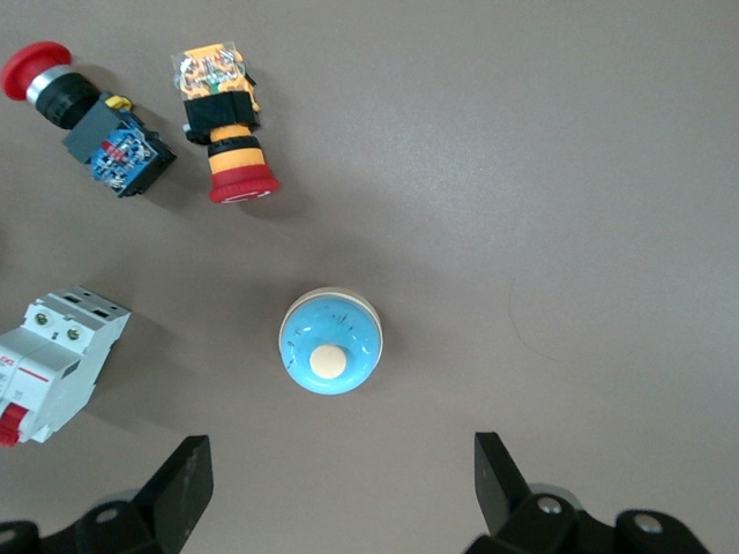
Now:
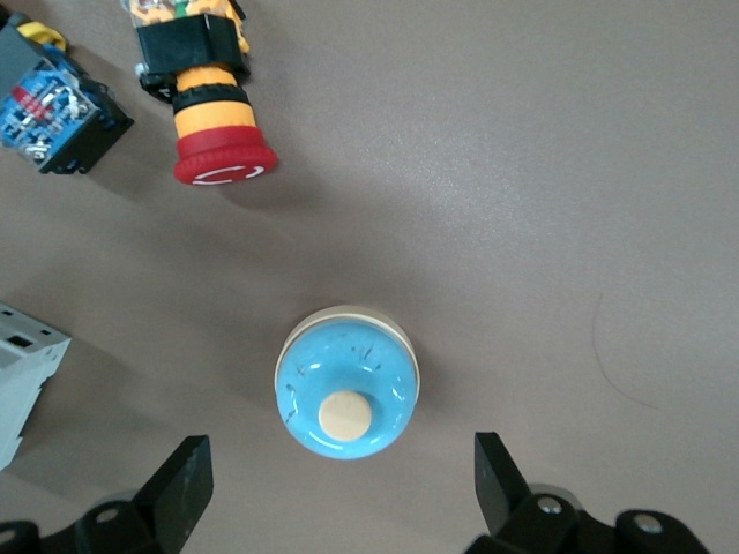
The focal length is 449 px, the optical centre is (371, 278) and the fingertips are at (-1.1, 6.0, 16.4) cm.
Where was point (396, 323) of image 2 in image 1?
[364, 298]
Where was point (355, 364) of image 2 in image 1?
[335, 326]
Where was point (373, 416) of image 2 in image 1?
[347, 361]
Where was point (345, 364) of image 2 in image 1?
[328, 326]
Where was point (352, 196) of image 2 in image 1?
[333, 208]
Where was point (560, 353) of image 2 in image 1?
[486, 320]
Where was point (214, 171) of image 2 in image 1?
[237, 196]
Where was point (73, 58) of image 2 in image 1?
[134, 113]
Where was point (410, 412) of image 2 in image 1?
[375, 362]
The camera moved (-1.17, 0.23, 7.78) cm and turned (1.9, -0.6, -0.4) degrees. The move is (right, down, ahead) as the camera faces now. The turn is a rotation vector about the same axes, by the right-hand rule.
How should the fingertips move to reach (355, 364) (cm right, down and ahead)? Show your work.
Match in image 1: (335, 326)
Lens distortion: small
Corrected for the turn = (335, 326) rotated by (-1.9, 0.6, 0.4) degrees = (339, 341)
Shift in y = 341 - 364 = -23 px
Pixels from centre = 341 - 278 = 63 px
Depth = (focal length · move down - pixels from centre · move ahead) / shift = (449 · 0.23 - 63 · 7.78) / (-23) = (103.27 - 490.14) / (-23) = -386.87 / (-23) = 16.8 cm
Right of the camera = (x - centre x) · depth / focal length = (355 - 371) · 16.8 / 449 = -0.6 cm
Down from the camera = (y - centre y) · depth / focal length = (364 - 278) · 16.8 / 449 = 3.2 cm
From the fingertips = (right, down, depth) - fingertips = (-0.6, 3.2, 16.8) - (-1.1, 6.0, 16.4) = (0.5, -2.8, 0.4) cm
Would closing now pinch that exact spot? no
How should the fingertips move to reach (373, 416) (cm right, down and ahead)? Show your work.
Match in image 1: (347, 361)
Lens distortion: small
Corrected for the turn = (347, 361) rotated by (-1.9, 0.6, 0.4) degrees = (351, 376)
Shift in y = 376 - 416 = -40 px
Pixels from centre = 376 - 278 = 98 px
Depth = (focal length · move down - pixels from centre · move ahead) / shift = (449 · 0.23 - 98 · 7.78) / (-40) = (103.27 - 762.44) / (-40) = -659.17 / (-40) = 16.5 cm
Right of the camera = (x - centre x) · depth / focal length = (373 - 371) · 16.5 / 449 = 0.1 cm
Down from the camera = (y - centre y) · depth / focal length = (416 - 278) · 16.5 / 449 = 5.1 cm
From the fingertips = (right, down, depth) - fingertips = (0.1, 5.1, 16.5) - (-1.1, 6.0, 16.4) = (1.2, -0.9, 0.1) cm
Would closing now pinch that exact spot? yes
